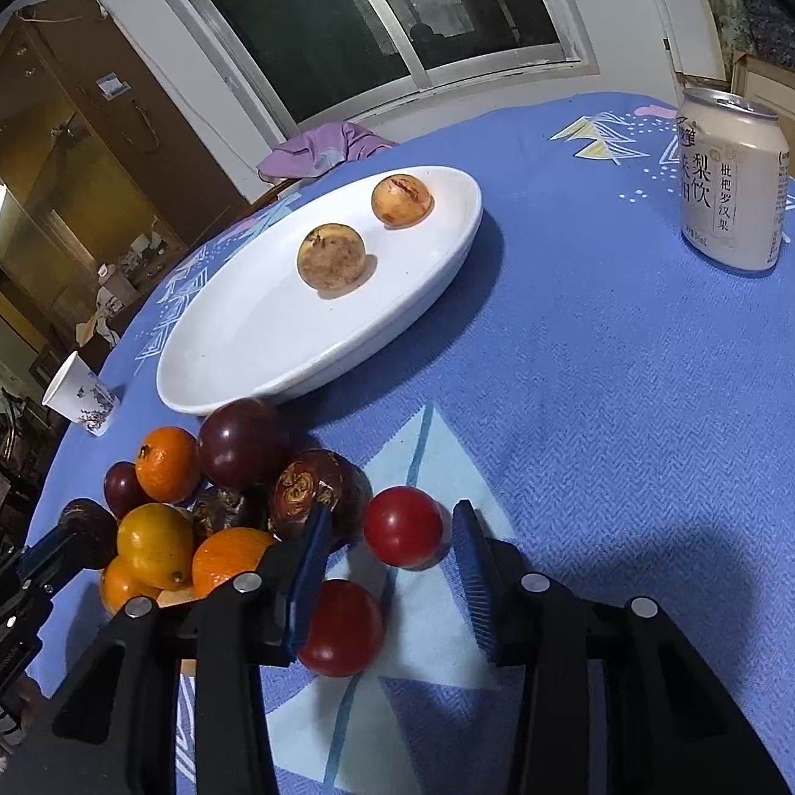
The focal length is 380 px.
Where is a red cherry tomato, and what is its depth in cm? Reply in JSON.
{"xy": [403, 534], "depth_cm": 11.2}
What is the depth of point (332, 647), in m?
0.095
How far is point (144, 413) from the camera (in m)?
0.299
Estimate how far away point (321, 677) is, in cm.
11.3
